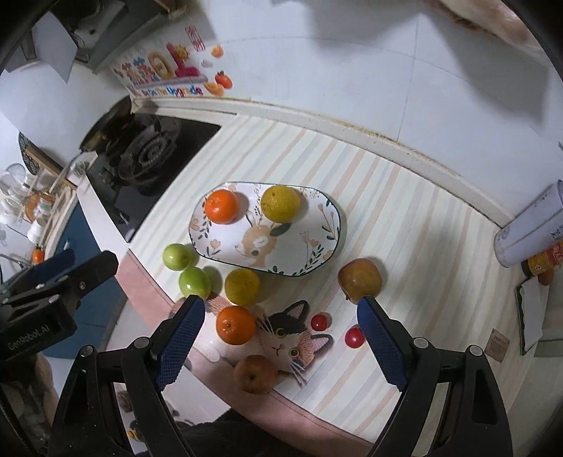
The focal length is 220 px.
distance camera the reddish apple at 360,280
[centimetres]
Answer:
Roughly 27.4 cm
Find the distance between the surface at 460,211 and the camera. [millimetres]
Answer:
Roughly 319 mm
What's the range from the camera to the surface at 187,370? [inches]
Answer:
Roughly 41.4 in
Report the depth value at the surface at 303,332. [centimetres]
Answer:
Roughly 31.7 cm
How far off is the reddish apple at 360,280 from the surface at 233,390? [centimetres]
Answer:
Roughly 27.7 cm
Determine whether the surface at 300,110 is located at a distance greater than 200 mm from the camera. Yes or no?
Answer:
Yes
